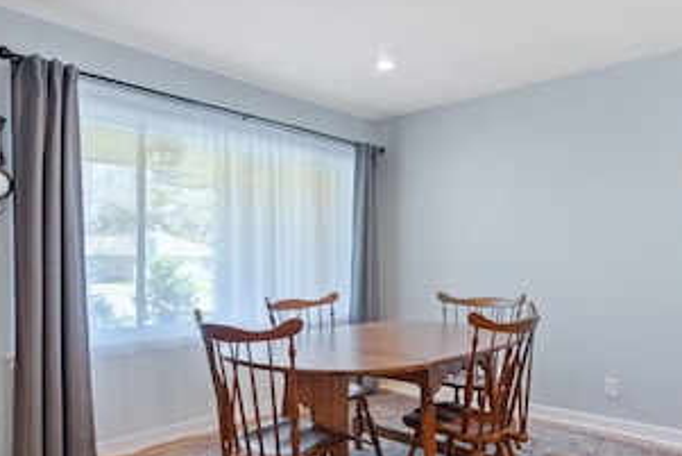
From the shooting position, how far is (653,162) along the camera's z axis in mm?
3688

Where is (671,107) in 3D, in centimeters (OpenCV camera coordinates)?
(205, -72, 365)

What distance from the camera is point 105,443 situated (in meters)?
3.06

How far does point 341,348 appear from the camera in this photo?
246 cm

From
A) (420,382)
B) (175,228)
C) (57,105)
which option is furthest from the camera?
(175,228)

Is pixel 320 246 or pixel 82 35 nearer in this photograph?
pixel 82 35

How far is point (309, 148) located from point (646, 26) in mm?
2351

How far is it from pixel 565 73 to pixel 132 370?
11.5ft

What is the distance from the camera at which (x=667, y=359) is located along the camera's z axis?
3.54m

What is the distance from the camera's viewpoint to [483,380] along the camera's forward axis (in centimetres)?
246

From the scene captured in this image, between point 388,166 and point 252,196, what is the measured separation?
1.60 meters

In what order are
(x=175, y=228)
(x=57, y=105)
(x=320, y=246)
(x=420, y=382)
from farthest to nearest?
(x=320, y=246)
(x=175, y=228)
(x=57, y=105)
(x=420, y=382)

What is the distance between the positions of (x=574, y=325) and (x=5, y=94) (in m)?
3.79

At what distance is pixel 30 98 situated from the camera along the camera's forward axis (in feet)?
9.18

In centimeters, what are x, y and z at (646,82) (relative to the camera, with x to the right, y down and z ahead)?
(194, -90, 375)

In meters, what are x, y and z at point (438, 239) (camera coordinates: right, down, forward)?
(0.80, 0.12, 4.73)

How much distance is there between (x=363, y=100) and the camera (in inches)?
183

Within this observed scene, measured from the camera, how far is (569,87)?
4.08 m

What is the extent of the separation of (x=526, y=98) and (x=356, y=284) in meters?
1.94

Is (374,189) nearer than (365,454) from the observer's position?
No

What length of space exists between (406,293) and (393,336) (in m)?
2.14

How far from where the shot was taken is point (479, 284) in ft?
14.6
